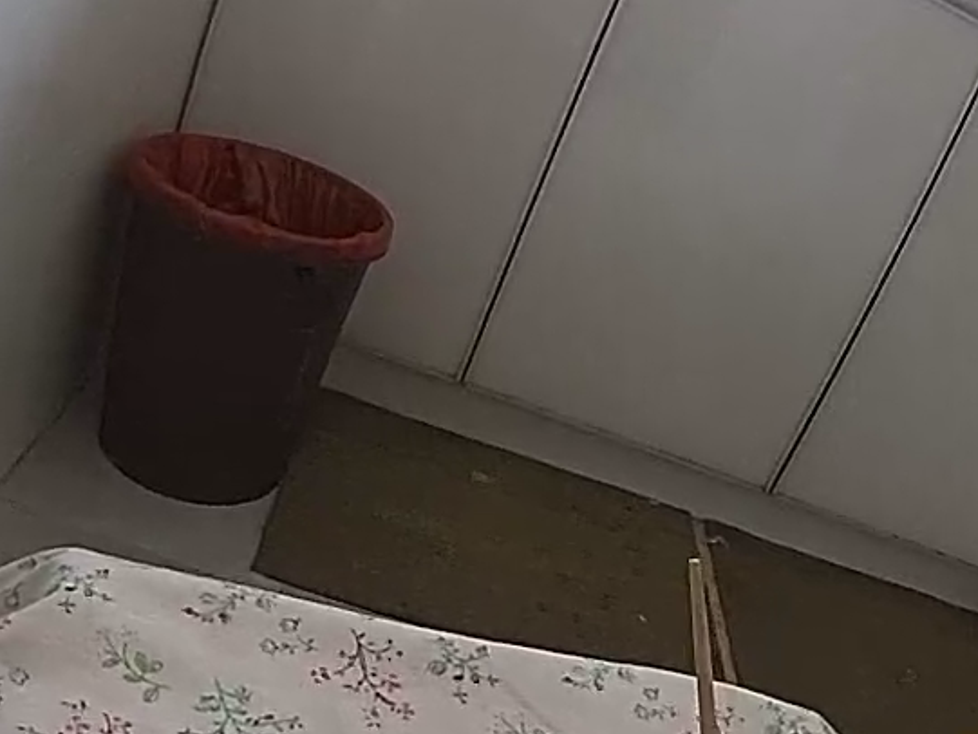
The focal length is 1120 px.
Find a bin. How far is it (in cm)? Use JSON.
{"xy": [244, 252], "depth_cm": 92.0}
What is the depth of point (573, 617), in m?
1.144
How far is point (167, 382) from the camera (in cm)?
100.3
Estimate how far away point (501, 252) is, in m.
1.231
